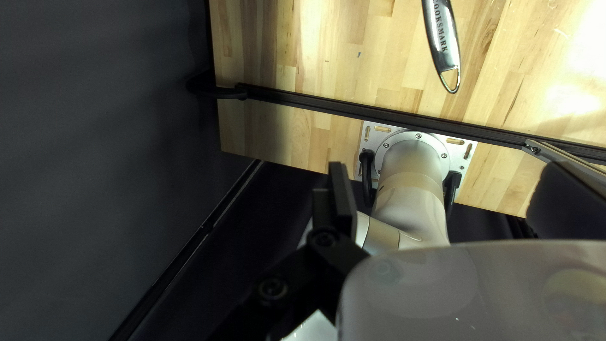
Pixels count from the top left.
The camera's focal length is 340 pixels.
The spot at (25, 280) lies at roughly 43.9 centimetres from the camera.
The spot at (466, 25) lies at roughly 46.6 centimetres from the camera.
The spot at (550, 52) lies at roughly 45.4 centimetres from the camera.
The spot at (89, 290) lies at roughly 55.0 centimetres from the camera.
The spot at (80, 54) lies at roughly 43.9 centimetres from the camera.
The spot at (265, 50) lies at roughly 56.8 centimetres from the camera.
